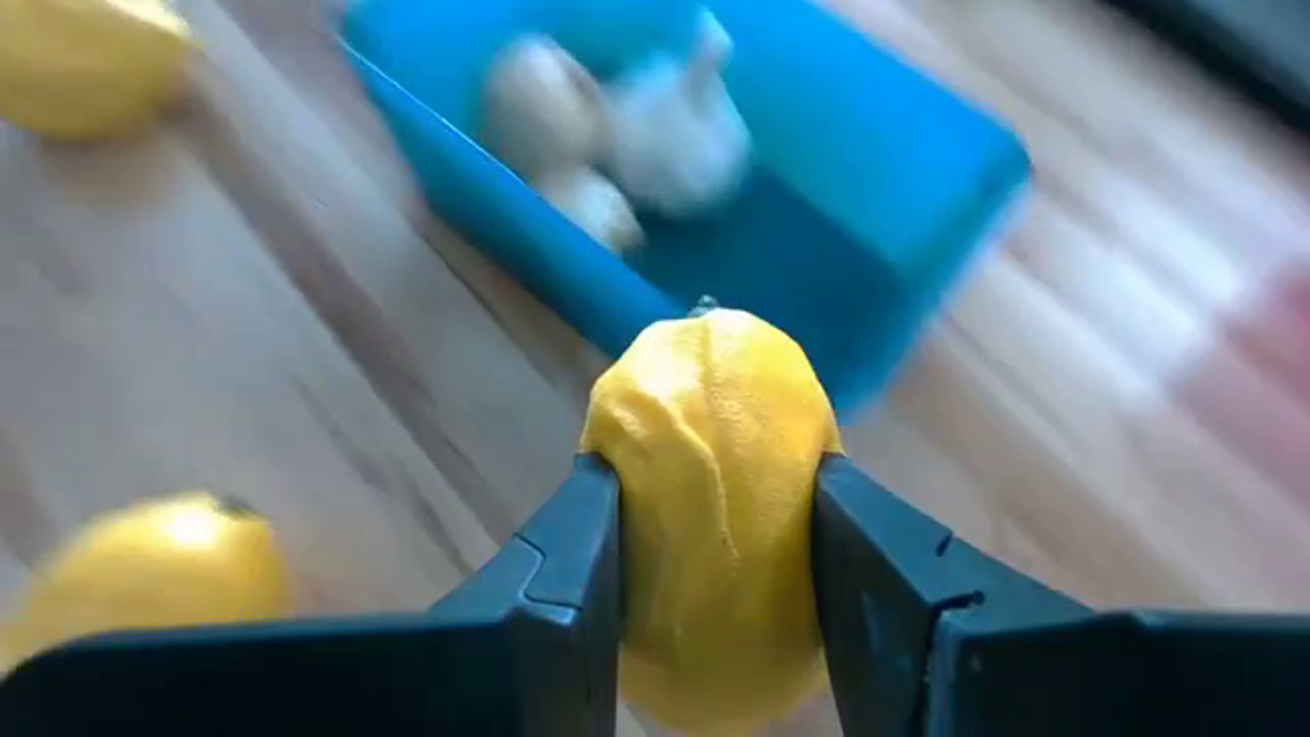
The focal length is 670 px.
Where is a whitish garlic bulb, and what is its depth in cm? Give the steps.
Pixel: (543, 99)
Edges: (492, 64), (588, 160)
Size in pixels = sqrt((588 - 492)**2 + (160 - 64)**2) = 136 px
Physical size ~ 4.1 cm
Depth = focal length * physical size / size in pixels = 670 * 4.1 / 136 = 20.2 cm
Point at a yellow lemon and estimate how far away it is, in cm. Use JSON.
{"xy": [711, 428], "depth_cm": 9.1}
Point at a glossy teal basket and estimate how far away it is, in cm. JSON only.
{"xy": [889, 175], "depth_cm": 24.1}
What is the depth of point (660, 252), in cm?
24.4
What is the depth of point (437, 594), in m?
0.188
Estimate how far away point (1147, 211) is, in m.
0.288
